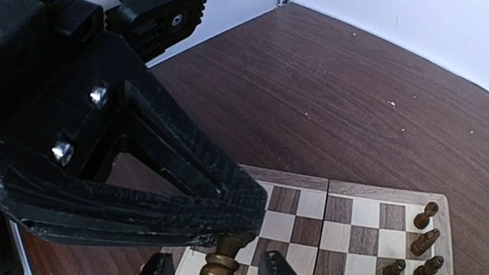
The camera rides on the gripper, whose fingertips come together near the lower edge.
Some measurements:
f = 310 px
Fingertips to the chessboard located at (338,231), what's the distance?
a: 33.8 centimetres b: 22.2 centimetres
b
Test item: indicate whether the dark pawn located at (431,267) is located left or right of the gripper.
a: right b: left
a
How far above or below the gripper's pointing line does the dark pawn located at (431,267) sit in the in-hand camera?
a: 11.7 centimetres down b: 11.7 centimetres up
a
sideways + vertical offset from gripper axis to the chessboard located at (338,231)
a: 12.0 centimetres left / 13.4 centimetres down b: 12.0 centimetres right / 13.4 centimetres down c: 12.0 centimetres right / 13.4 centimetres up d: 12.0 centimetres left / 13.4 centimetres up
b
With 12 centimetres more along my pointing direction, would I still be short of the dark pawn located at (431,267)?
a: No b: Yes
a
